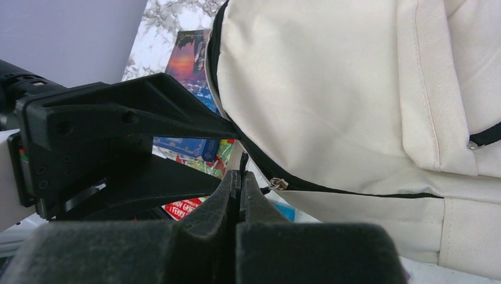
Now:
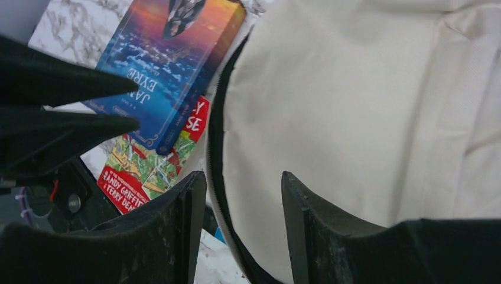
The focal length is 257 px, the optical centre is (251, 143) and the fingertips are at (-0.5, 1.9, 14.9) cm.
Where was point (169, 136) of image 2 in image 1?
[210, 143]
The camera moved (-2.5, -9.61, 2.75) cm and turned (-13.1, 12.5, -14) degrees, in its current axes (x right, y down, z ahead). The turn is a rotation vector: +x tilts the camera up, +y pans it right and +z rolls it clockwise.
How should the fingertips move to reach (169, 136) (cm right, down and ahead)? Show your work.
In image 1: (210, 143)
Lens distortion: small
With the camera's turn undone = (210, 143) rotated by (13.1, -12.5, 14) degrees = (156, 63)
Disparity in y = 63 - 136 = -73 px
Pixels from centre = 63 - 143 = -80 px
Depth = (focal length * move down - pixels from centre * move ahead) / disparity = (257 * (-9.61) - (-80) * 2.75) / (-73) = (-2469.77 - (-220)) / (-73) = -2249.77 / (-73) = 30.8 cm
Right of the camera = (x - centre x) * depth / focal length = (169 - 251) * 30.8 / 257 = -9.8 cm
Down from the camera = (y - centre y) * depth / focal length = (136 - 143) * 30.8 / 257 = -0.8 cm
Offset = (right, down, depth) - fingertips = (-9.8, -0.8, 30.8) - (-0.5, 1.9, 14.9) = (-9.3, -2.7, 15.9) cm
Between the fingers? no
